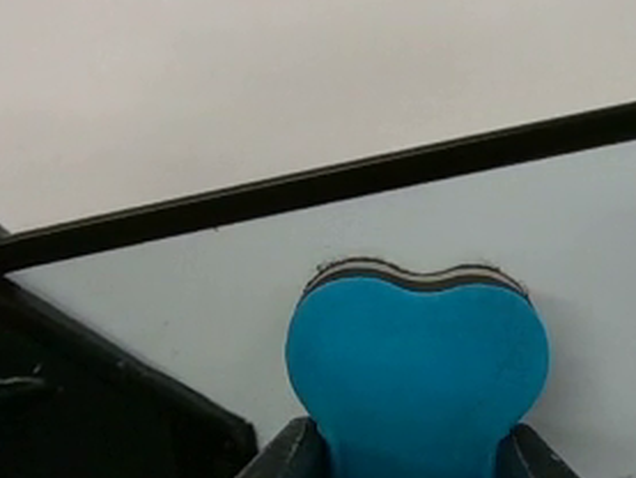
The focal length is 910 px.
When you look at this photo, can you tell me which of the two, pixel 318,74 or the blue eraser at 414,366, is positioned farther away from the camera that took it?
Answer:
It's pixel 318,74.
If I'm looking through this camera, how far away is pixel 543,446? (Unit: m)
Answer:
About 0.121 meters from the camera.
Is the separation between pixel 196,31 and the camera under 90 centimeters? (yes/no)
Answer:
yes
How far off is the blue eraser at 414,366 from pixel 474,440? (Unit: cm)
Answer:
It comes to 1.4 centimeters.
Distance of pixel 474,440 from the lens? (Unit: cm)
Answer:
Looks like 12.9 centimeters.
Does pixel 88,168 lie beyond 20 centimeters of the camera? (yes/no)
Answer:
yes
